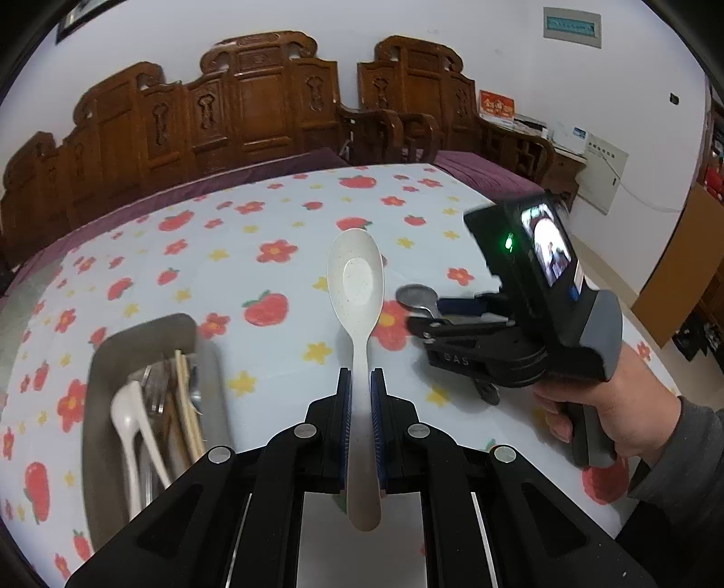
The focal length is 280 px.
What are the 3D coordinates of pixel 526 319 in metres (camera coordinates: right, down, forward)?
(0.089, 0.006, 0.132)

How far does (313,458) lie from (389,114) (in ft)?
2.727

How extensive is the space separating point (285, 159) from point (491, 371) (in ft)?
3.846

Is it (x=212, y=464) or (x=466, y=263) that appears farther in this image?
(x=466, y=263)

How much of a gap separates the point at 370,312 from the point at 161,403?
0.671 ft

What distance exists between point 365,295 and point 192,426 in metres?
0.173

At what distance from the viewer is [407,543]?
13.5cm

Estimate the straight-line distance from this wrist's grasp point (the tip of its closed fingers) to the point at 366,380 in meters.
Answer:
0.004

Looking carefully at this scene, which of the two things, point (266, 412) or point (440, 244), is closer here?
point (266, 412)

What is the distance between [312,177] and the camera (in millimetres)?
564

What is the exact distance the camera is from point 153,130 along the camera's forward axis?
761 millimetres

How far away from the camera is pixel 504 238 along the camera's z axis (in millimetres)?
127

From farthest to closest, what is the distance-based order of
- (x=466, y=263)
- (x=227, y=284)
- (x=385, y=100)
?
(x=385, y=100)
(x=466, y=263)
(x=227, y=284)

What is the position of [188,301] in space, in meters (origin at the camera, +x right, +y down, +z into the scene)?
(-0.206, -0.007, 0.286)

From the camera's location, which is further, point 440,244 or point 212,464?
point 440,244

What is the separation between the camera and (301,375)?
0.753 ft

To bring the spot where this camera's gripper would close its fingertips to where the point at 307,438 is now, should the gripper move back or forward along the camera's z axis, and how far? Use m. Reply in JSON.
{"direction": "back", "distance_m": 0.055}

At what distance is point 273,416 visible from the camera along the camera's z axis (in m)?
0.201

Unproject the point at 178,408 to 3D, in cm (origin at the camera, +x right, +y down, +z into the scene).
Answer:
(-15.9, 8.8, 19.2)

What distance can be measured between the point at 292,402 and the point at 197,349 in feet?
0.283

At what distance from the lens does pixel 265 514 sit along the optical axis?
45 mm

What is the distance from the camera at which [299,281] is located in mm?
315

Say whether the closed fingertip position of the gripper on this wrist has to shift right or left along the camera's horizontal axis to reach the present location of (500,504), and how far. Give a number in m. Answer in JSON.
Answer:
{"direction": "right", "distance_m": 0.034}

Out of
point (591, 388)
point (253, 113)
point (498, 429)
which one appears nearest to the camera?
point (591, 388)

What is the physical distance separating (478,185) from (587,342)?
91.5 centimetres

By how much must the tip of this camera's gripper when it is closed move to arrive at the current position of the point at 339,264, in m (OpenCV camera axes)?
(-0.013, -0.060, 0.032)

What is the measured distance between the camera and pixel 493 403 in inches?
8.29
